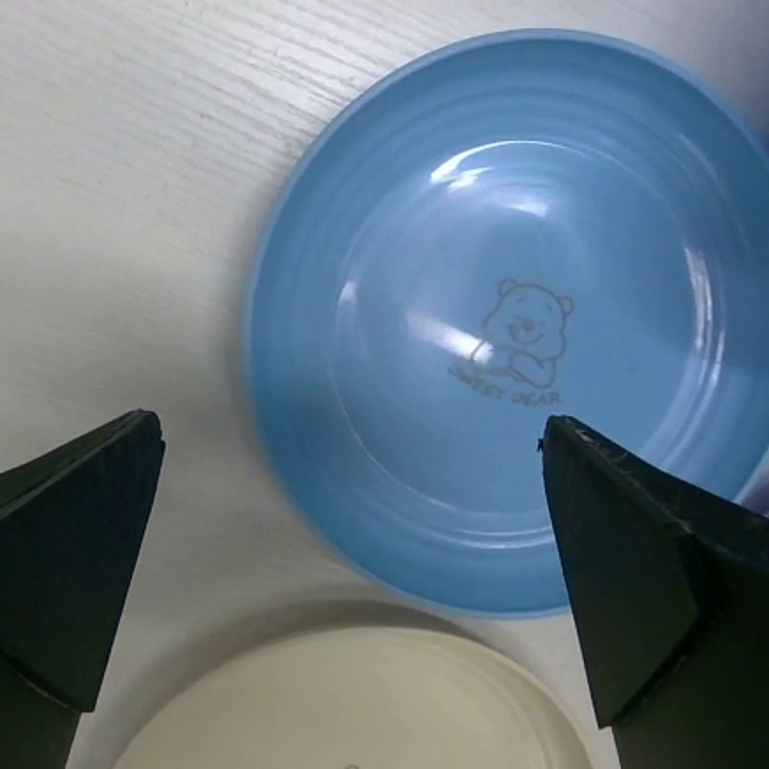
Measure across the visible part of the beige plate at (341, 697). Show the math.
Real span ≈ 14.2 cm
Edges: (175, 698), (554, 698)
Span in pixels = 554 - 175 = 379 px
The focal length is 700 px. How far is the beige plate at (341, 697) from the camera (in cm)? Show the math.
Depth = focal length × real span / span in pixels = 700 × 14.2 / 379 = 26.2 cm
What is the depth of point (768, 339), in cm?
25.3
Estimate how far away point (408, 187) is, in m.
0.240
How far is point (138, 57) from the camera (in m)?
0.220
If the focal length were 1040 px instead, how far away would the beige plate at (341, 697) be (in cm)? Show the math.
Depth = focal length × real span / span in pixels = 1040 × 14.2 / 379 = 39.0 cm
